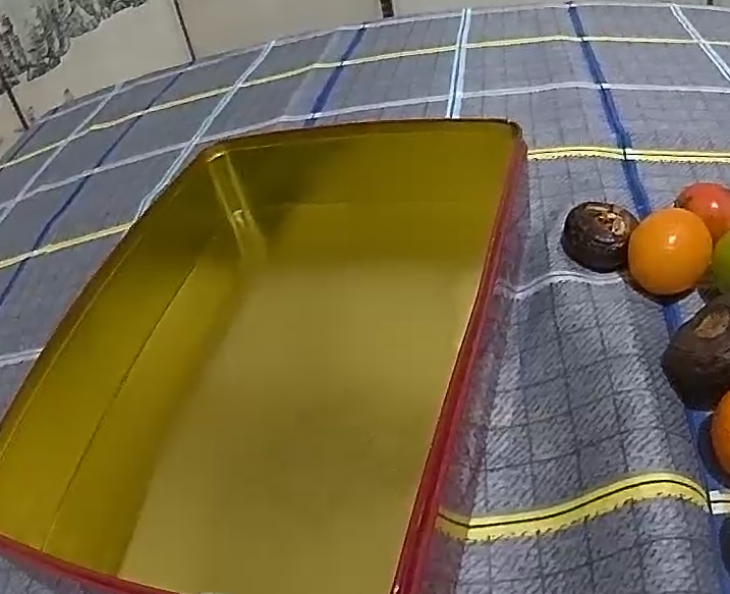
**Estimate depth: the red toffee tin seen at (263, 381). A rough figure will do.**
0.26 m

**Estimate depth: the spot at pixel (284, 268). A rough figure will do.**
0.32 m

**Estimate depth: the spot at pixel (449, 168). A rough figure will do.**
0.31 m

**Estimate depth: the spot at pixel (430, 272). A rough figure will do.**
0.29 m

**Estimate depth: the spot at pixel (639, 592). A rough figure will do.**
0.15 m

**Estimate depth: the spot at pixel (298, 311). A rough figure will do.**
0.29 m

